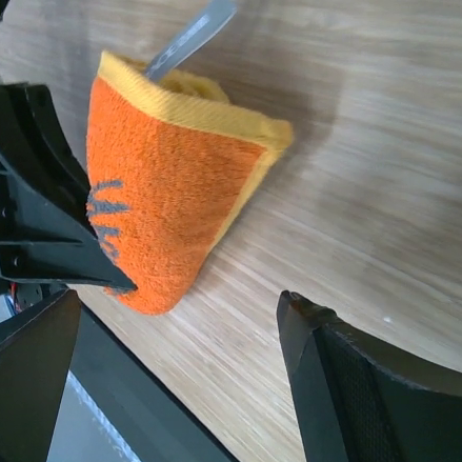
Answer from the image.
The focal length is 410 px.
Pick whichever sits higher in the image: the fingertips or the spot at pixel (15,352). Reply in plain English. In the image, the fingertips appear higher than the spot at pixel (15,352).
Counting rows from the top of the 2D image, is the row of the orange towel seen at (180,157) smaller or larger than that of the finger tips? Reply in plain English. The row number is smaller for the orange towel seen at (180,157).
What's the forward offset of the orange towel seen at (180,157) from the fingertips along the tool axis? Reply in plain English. Estimated 3.0 cm.
